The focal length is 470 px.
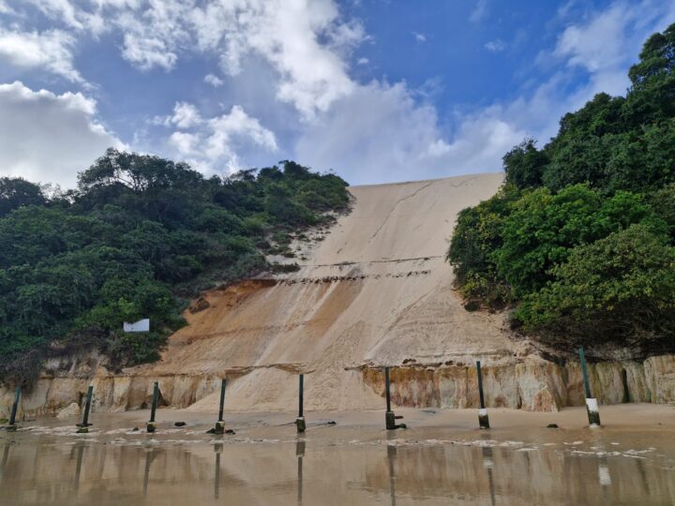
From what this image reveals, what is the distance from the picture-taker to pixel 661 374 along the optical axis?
53.2 ft

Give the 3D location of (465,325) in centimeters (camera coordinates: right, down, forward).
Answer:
(633, 359, 2306)

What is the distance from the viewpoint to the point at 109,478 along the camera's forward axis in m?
9.40

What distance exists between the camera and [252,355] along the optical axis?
26.5 m

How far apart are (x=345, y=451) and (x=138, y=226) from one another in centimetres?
2959

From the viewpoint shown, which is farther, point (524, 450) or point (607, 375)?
point (607, 375)

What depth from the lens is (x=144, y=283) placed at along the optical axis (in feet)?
102

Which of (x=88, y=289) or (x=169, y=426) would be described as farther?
(x=88, y=289)

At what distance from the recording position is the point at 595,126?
2853 cm

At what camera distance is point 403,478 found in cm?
839

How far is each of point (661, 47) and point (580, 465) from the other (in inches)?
1371

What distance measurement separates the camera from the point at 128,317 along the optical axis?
1127 inches

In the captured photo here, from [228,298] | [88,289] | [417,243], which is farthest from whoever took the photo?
[417,243]

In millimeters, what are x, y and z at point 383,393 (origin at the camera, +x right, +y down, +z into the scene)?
(2083, 6292, 20938)

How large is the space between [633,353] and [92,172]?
42.3 metres

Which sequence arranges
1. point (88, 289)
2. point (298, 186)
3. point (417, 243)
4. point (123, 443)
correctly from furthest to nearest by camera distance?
point (298, 186) > point (417, 243) > point (88, 289) > point (123, 443)

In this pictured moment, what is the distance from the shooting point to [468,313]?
24266mm

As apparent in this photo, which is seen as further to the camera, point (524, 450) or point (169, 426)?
point (169, 426)

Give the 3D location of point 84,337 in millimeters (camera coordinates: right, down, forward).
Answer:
(-14729, 4946, 27188)

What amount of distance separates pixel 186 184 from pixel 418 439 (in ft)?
119

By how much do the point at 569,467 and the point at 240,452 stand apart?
26.0ft

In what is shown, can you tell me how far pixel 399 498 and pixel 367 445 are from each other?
19.2ft

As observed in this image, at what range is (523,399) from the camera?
57.1 feet
